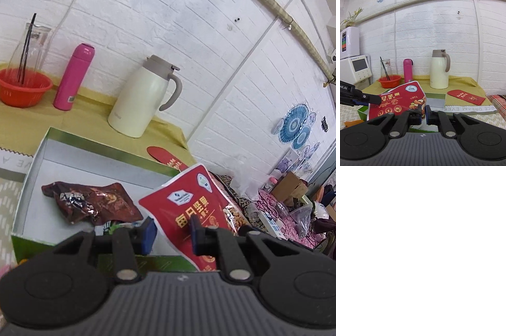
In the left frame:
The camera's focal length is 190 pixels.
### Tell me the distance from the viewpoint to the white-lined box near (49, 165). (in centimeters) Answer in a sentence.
The distance from the camera to the white-lined box near (49, 165) is 29.7 cm.

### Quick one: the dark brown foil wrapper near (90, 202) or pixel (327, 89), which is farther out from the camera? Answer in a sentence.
Out of pixel (327, 89) and the dark brown foil wrapper near (90, 202), the one further from the camera is pixel (327, 89).

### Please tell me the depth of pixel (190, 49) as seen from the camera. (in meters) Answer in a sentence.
The distance between the lens and pixel (190, 49) is 0.586 m.

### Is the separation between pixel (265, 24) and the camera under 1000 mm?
yes

